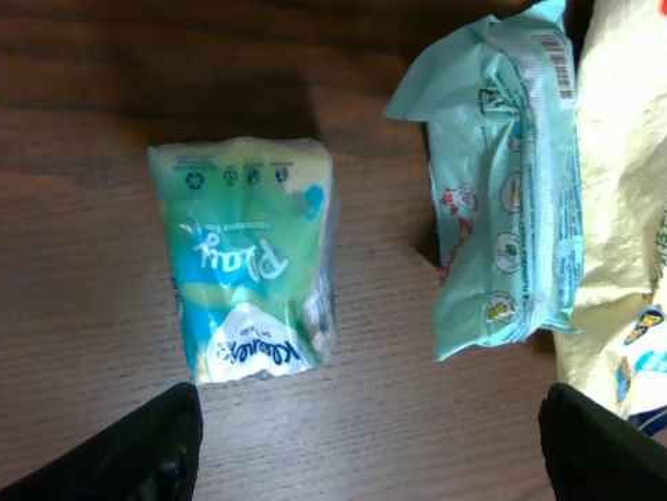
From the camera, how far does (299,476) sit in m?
0.197

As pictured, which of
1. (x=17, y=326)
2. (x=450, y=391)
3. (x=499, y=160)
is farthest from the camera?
(x=450, y=391)

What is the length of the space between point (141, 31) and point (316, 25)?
2.05 inches

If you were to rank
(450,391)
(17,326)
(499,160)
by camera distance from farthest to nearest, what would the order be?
(450,391)
(17,326)
(499,160)

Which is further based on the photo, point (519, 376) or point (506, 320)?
point (519, 376)

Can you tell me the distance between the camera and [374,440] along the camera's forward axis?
0.659ft

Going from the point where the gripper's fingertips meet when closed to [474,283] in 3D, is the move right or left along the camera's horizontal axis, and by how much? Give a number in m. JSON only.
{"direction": "right", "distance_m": 0.041}

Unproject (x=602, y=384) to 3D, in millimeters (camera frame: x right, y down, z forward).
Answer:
(105, 53, 168)

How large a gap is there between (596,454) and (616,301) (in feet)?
0.405

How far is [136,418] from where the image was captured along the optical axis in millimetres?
80

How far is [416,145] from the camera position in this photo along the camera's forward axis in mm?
164

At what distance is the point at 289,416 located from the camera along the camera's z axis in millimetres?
187

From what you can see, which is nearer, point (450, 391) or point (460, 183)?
point (460, 183)

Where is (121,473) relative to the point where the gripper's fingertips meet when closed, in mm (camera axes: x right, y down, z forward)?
(-39, 1, -22)

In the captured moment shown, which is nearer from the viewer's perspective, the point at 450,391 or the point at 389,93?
the point at 389,93

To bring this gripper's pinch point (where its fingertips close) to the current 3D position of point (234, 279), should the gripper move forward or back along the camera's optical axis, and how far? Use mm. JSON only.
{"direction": "forward", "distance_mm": 36}

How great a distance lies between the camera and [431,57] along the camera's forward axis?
0.134m

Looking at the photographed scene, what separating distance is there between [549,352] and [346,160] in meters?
0.137

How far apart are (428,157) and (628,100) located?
7.0 cm

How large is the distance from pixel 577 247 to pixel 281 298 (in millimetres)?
107

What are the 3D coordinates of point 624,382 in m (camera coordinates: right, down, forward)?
(0.118, 0.053, 0.174)

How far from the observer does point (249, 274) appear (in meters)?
0.132

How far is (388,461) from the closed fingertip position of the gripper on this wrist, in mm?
130

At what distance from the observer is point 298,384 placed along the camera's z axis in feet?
0.601

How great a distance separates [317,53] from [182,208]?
0.222 ft

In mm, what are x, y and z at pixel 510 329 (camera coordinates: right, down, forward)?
(56, 25, 138)

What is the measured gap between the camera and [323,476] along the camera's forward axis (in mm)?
200
